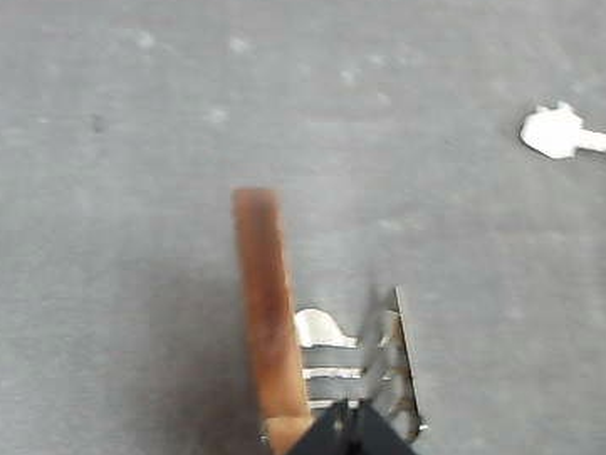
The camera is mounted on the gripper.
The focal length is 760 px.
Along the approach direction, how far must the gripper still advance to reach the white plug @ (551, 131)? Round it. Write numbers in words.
forty-three centimetres
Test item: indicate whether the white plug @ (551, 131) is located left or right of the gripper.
right
